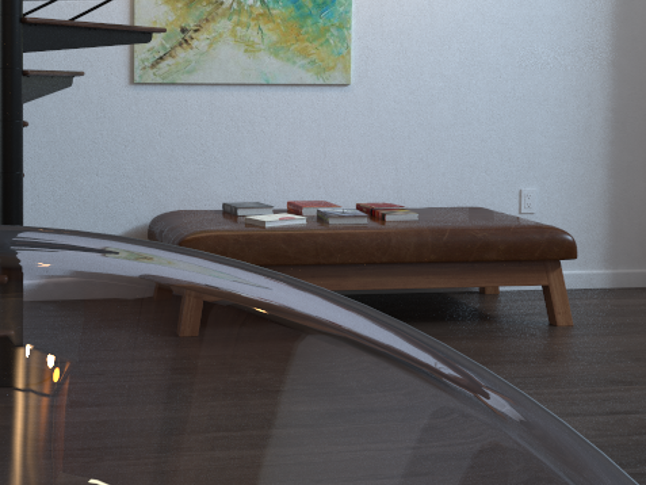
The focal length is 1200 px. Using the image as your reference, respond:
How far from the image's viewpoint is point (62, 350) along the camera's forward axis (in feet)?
1.80

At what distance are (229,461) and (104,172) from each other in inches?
210

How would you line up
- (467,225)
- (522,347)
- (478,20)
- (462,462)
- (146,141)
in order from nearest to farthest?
(462,462), (522,347), (467,225), (146,141), (478,20)

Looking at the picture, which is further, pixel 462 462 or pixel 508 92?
pixel 508 92

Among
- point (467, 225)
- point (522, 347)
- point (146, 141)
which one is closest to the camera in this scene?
point (522, 347)

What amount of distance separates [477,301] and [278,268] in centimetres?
131

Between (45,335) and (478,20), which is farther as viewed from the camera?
(478,20)

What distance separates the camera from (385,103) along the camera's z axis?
610 centimetres

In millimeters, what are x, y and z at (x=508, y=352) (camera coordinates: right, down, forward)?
(735, 436, 4947)

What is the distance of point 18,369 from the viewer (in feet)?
1.79

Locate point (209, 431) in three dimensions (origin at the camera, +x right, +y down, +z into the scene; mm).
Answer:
(-52, 85, 548)

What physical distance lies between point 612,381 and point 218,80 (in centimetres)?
241

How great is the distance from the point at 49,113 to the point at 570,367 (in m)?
2.66

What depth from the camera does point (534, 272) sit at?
5.48 meters

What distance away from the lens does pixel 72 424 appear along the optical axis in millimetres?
547

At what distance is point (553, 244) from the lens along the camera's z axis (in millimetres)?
5430

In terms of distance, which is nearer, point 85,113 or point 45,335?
point 45,335

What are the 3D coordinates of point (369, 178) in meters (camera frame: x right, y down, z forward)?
(0.23, -0.33, 6.12)

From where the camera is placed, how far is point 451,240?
5.31 m

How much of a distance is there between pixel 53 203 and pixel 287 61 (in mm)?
1349

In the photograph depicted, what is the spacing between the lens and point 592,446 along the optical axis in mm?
499

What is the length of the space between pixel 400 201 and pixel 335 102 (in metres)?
0.61

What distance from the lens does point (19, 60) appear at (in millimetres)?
4140
